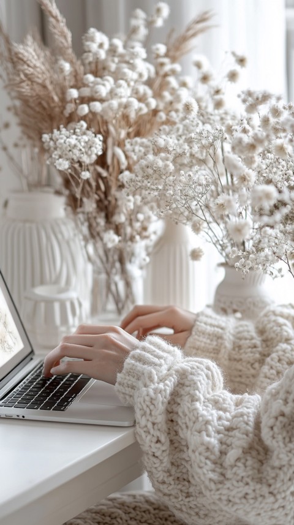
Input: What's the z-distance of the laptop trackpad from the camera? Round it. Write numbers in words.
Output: one hundred sixty centimetres
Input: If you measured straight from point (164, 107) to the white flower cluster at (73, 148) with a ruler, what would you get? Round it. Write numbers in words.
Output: thirty centimetres
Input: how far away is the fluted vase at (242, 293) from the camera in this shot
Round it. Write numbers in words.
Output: one hundred eighty-five centimetres
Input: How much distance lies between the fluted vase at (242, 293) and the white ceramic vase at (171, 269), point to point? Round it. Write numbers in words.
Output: twenty-four centimetres
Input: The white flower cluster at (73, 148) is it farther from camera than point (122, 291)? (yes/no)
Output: no
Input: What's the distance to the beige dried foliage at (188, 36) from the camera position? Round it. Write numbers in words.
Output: two hundred two centimetres
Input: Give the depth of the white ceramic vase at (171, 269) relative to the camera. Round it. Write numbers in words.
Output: two hundred four centimetres
